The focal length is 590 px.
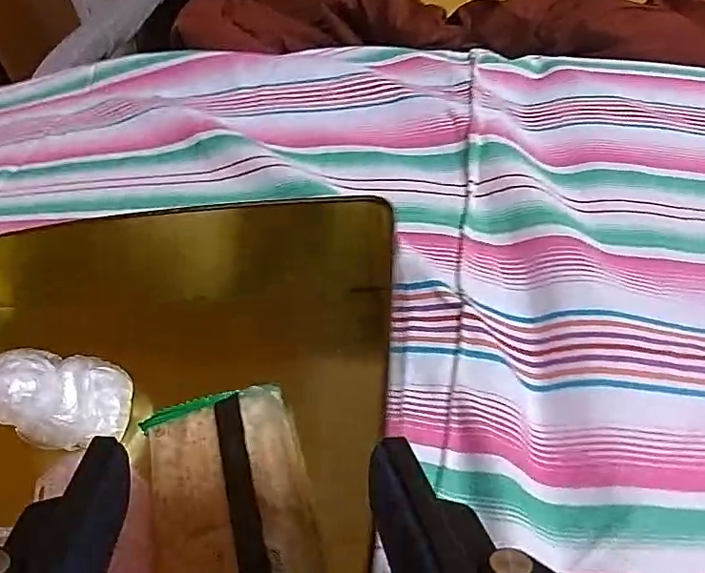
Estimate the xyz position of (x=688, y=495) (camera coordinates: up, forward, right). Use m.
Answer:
(-0.069, 0.169, 0.119)

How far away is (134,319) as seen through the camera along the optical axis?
0.269m

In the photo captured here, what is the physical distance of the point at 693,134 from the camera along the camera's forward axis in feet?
0.989

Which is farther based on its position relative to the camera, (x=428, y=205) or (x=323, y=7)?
(x=323, y=7)

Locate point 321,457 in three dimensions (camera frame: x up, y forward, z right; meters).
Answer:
(-0.062, 0.208, -0.010)

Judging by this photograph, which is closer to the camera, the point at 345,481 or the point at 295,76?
the point at 345,481

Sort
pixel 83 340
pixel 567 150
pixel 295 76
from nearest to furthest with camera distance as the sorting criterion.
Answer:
pixel 83 340 < pixel 567 150 < pixel 295 76

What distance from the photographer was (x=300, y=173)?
0.303m

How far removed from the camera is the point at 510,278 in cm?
25.0

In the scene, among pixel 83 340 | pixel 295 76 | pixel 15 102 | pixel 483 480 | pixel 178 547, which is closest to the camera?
pixel 178 547

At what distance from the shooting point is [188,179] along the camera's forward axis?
33.8 centimetres

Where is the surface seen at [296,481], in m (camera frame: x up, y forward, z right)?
(-0.062, 0.179, -0.017)

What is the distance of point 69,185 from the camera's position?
369 mm

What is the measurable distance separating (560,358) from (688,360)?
2.14 inches

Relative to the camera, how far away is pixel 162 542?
0.167 metres

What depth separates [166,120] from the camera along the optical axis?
0.389 metres

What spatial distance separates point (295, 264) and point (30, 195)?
248mm

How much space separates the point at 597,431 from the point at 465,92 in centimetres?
22.6

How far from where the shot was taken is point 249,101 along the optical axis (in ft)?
1.260

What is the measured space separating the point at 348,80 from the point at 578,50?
0.577 ft

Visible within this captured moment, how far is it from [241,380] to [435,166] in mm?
152

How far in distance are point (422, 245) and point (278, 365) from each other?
0.084 meters

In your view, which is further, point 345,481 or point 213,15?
point 213,15
